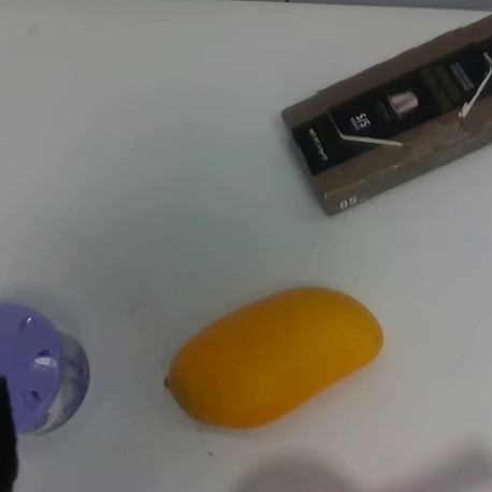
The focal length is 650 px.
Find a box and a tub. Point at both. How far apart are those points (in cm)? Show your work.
Box: pixel (418, 111), depth ≈ 38.1 cm
Tub: pixel (11, 364), depth ≈ 36.1 cm
Difference across the image ≈ 27.2 cm
Depth difference = 38.1 - 36.1 = 2.0 cm
Total distance = sqrt(difference across the image^2 + depth difference^2) = sqrt(27.2^2 + 2.0^2) = 27.3 cm
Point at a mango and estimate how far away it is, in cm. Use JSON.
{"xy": [275, 356], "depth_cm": 33.6}
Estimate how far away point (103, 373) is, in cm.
40.4
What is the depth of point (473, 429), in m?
0.36
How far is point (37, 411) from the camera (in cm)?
35.3
